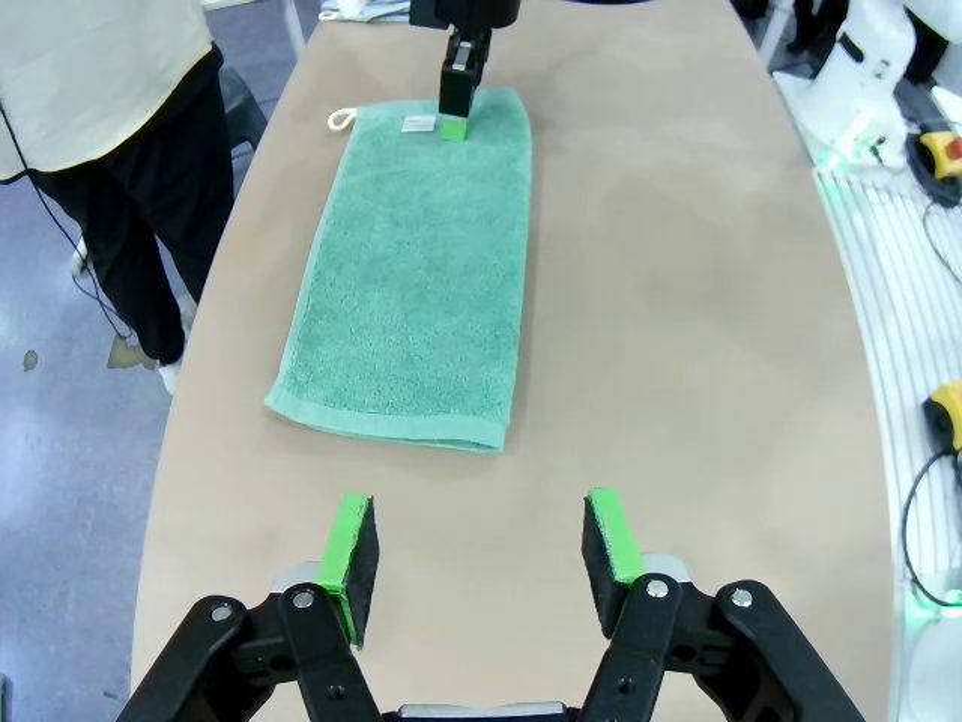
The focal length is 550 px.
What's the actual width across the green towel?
18.0 centimeters.
